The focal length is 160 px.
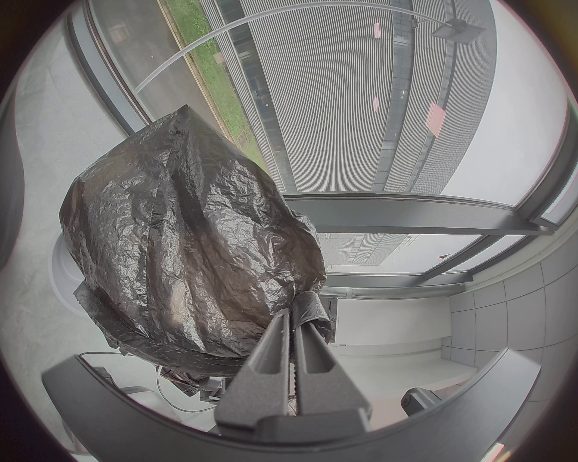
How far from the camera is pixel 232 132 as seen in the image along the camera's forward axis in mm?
467

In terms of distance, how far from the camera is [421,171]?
53.7 cm

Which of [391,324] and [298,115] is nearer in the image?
[298,115]

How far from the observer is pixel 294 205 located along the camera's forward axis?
2.309 feet

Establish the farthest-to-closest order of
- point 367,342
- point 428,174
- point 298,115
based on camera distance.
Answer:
point 367,342
point 428,174
point 298,115

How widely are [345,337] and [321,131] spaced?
235.6cm

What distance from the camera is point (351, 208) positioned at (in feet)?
2.092

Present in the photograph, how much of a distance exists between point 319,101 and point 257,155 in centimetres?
29.6

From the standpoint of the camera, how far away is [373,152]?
18.44 inches

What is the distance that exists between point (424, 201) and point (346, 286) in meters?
1.520

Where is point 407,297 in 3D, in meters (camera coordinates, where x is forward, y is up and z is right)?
(1.768, -0.922, 1.668)

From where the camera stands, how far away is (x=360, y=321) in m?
1.875

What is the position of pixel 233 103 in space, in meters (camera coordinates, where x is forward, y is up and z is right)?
(0.380, 0.392, -0.170)

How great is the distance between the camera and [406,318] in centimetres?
177.3

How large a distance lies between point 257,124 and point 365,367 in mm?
2742

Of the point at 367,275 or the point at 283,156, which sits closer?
the point at 283,156

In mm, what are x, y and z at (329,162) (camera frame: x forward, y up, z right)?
(541, 258, 151)

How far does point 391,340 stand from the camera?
1698 millimetres

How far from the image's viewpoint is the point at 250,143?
505 mm

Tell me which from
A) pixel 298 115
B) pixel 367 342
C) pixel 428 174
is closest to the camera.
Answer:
pixel 298 115

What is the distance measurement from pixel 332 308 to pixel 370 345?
84.7cm

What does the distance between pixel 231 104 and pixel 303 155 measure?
296mm

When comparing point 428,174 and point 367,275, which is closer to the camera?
point 428,174
